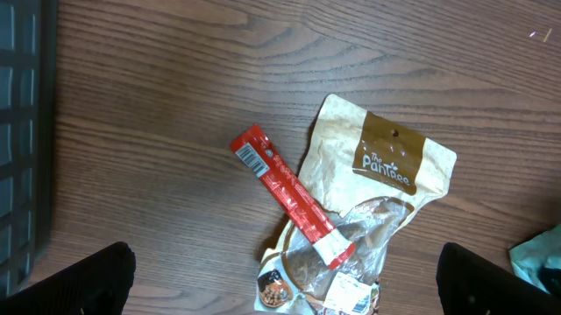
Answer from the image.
the red stick packet at (252, 147) offset from gripper (L/R) ... left: 2.8 centimetres
fingertip advance needed to reach the red stick packet at (252, 147) ... 17.7 centimetres
